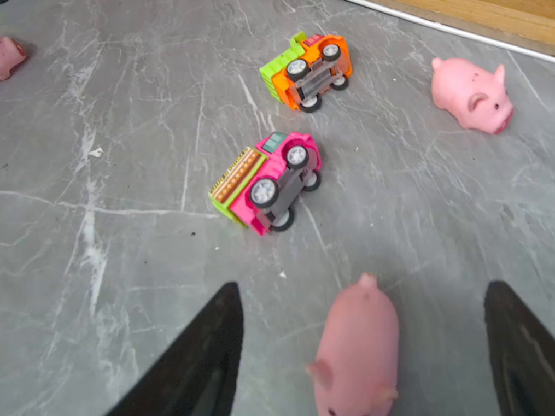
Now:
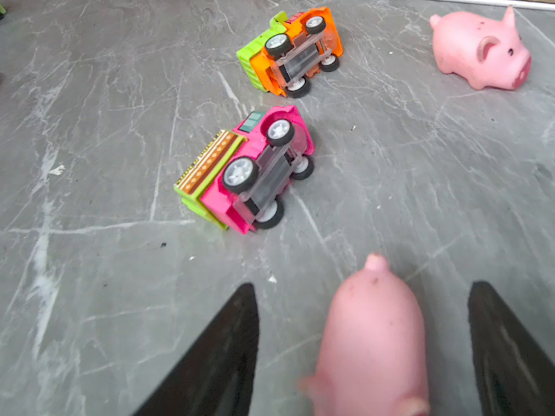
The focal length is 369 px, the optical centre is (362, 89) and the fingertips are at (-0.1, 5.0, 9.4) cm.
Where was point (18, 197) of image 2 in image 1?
[64, 173]
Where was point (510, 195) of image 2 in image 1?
[478, 229]
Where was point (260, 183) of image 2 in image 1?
[278, 200]
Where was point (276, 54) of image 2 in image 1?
[295, 77]
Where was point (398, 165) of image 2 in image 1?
[391, 189]
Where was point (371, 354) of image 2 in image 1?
[360, 349]
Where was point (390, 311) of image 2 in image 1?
[376, 320]
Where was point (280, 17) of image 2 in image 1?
[299, 37]
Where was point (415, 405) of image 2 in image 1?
[388, 391]
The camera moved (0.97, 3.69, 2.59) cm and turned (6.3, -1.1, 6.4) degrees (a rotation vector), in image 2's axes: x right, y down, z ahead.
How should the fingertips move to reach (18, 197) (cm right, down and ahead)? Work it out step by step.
Match in image 1: (64, 173)
Lens distortion: small
Without the rotation = (64, 173) rotated by (-6.3, 1.1, -6.4) degrees = (79, 249)
Disparity in x = 79 - 18 = 61 px
Pixels from centre = 79 - 362 = -283 px
Depth = (focal length * move right - pixels from centre * move ahead) / disparity = (369 * 0.97 - (-283) * 2.59) / 61 = (357.93 - (-732.97)) / 61 = 1090.9 / 61 = 17.9 cm
Right of the camera: about -16.7 cm
Down from the camera: about 4.9 cm
From the fingertips = (right, down, depth) - fingertips = (-16.7, 4.9, 17.9) - (-0.1, 5.0, 9.4) = (-16.6, -0.1, 8.5) cm
Between the fingers? no
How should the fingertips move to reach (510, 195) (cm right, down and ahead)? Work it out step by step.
Match in image 1: (478, 229)
Lens distortion: small
Without the rotation = (478, 229) rotated by (-6.3, 1.1, -6.4) degrees = (510, 263)
Disparity in y = 263 - 195 = 68 px
Pixels from centre = 263 - 89 = 174 px
Depth = (focal length * move down - pixels from centre * move ahead) / disparity = (369 * 3.69 - 174 * 2.59) / 68 = (1361.61 - 450.66) / 68 = 910.95 / 68 = 13.4 cm
Right of the camera: about 5.4 cm
Down from the camera: about 3.6 cm
From the fingertips = (right, down, depth) - fingertips = (5.4, 3.6, 13.4) - (-0.1, 5.0, 9.4) = (5.5, -1.4, 4.0) cm
Between the fingers? no
